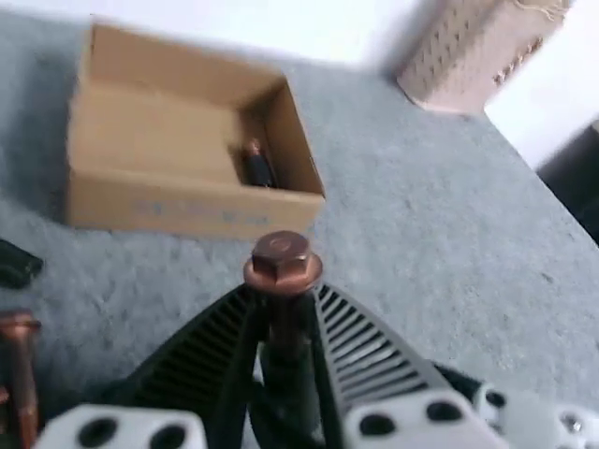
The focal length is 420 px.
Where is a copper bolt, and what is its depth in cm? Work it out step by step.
Location: (284, 263)
Edges: (252, 253), (320, 275)
Apparent size = √((320 - 252)² + (275 - 253)²) = 71 px
Real size ≈ 2.0 cm
Depth = focal length × real size / apparent size = 420 × 2.0 / 71 = 11.8 cm
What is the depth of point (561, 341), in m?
0.369
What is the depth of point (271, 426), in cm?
12.1
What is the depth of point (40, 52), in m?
0.314
